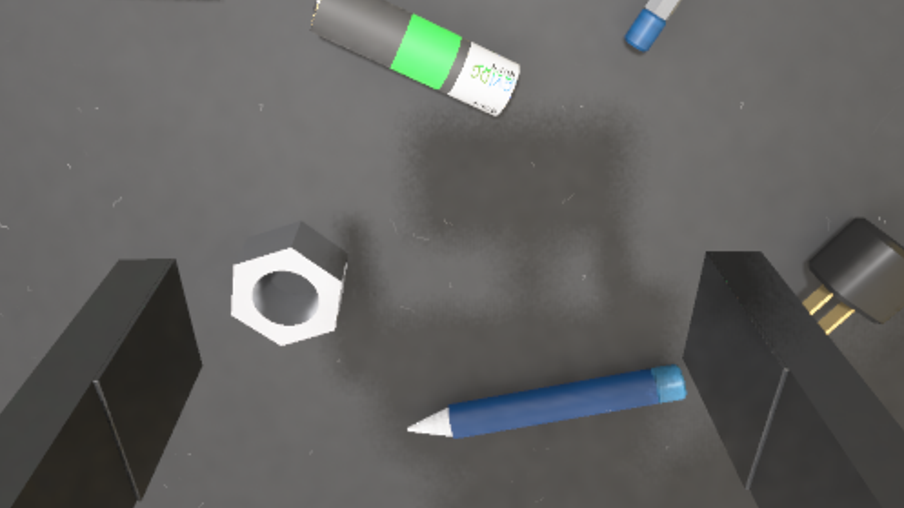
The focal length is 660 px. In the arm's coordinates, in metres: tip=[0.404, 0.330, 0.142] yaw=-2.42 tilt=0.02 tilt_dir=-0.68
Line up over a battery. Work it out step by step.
Battery: pixel (413, 46)
Going straight down, the gripper lands at: (441, 85)
Offset right in the image ≈ -0.009 m
Offset up in the image ≈ 0.013 m
Image right, in the arm's axes = (cos(yaw), sin(yaw)) = (cos(-2.42), sin(-2.42)) = (-0.751, -0.661)
Image up, in the arm's axes = (-sin(yaw), cos(yaw)) = (0.661, -0.751)
Move = offset right * image right + offset up * image up = -0.009 * (-0.751, -0.661) + 0.013 * (0.661, -0.751) = (0.015, -0.004) m
Target = tip + move = (0.404, 0.330) + (0.015, -0.004) = (0.419, 0.326) m
Length of the move = sqrt(0.015^2 + (-0.004)^2) = 0.016 m
Lined up already (within 0.02 m)? 0.016 < 0.02, so yes
